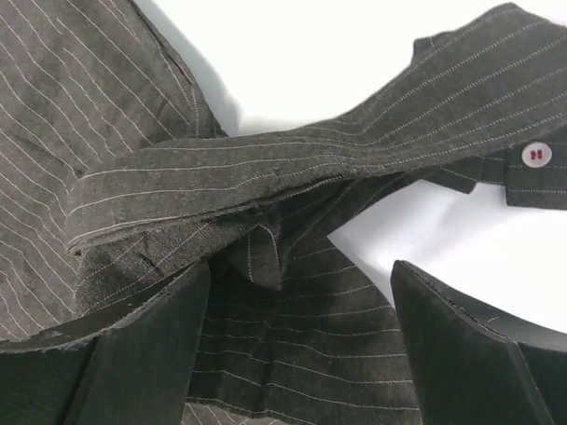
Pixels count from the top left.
In which direction, right or left, would the shirt at pixel 127,186 travel across the frame if it were taken away from the middle? left
If the image were rotated by two quarter turns, would the small button at pixel 537,154 sit on the left or right? left
